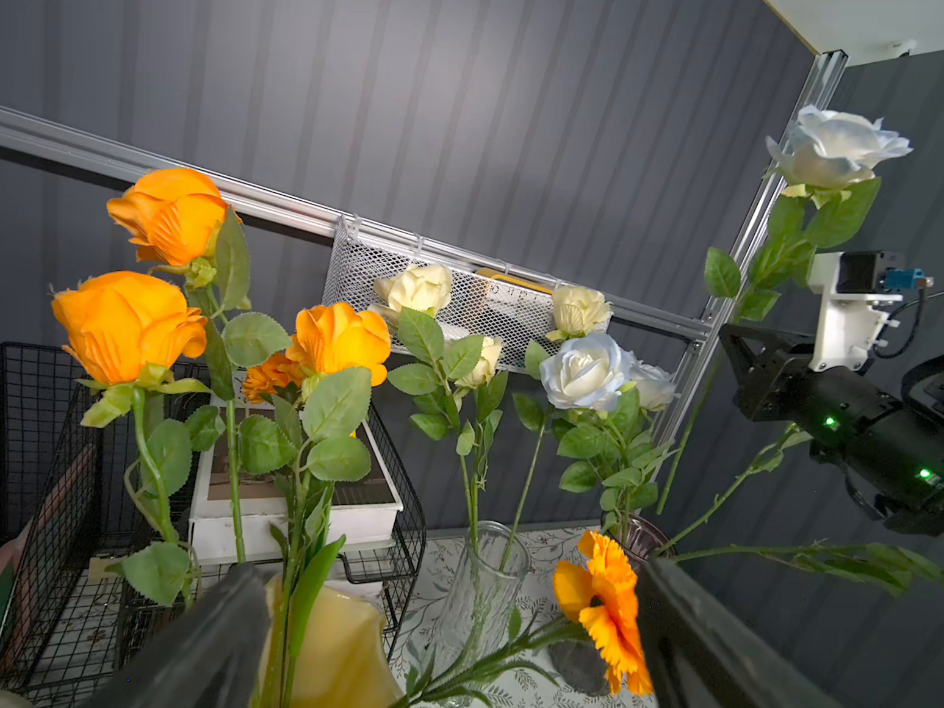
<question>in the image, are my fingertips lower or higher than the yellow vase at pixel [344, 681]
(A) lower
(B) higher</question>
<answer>B</answer>
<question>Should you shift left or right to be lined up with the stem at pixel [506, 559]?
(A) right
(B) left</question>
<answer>A</answer>
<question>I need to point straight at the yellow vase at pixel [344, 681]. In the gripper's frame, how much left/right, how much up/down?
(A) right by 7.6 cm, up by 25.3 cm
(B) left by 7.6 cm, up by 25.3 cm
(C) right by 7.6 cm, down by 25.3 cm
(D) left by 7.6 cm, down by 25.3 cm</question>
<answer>D</answer>
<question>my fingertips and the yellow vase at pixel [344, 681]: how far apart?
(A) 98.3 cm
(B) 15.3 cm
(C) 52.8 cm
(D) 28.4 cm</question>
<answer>D</answer>
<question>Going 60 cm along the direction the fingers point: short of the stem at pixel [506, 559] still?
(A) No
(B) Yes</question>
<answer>A</answer>
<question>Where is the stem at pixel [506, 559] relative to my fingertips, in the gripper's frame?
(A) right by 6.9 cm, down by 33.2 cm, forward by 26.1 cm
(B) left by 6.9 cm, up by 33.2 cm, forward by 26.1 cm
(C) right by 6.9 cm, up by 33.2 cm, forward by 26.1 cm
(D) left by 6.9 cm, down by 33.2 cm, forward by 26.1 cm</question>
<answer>A</answer>
